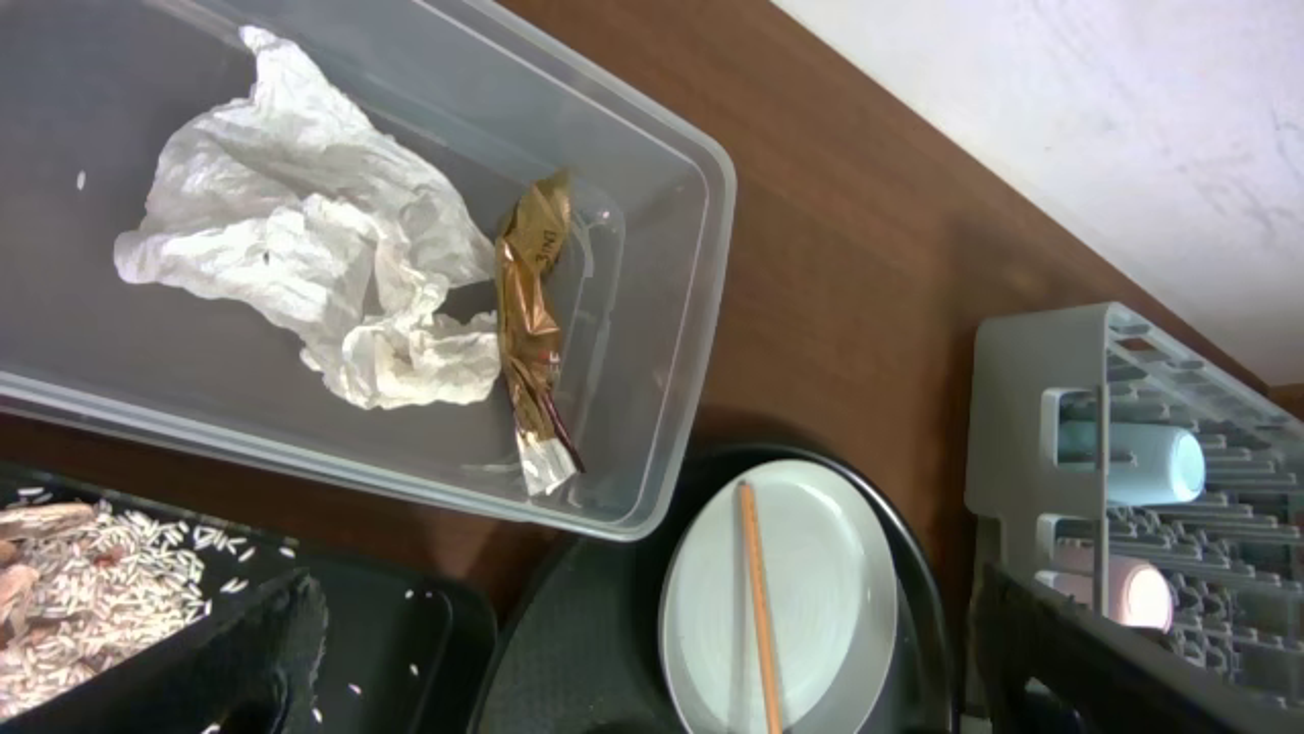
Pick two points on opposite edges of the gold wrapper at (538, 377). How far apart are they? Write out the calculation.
Actual size ~ 15.2 cm
Opposite edges: (530, 187), (544, 493)
Size in the image = sqrt((544 - 530)**2 + (493 - 187)**2) = 306 px
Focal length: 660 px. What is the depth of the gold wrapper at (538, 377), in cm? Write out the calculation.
Depth = focal length * actual size / size in the image = 660 * 15.2 / 306 = 32.8 cm
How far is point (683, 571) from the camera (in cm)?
38.7
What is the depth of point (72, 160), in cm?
26.3
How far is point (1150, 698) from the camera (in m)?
0.063
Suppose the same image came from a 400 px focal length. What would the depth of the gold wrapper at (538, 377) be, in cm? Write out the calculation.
Depth = focal length * actual size / size in the image = 400 * 15.2 / 306 = 19.9 cm
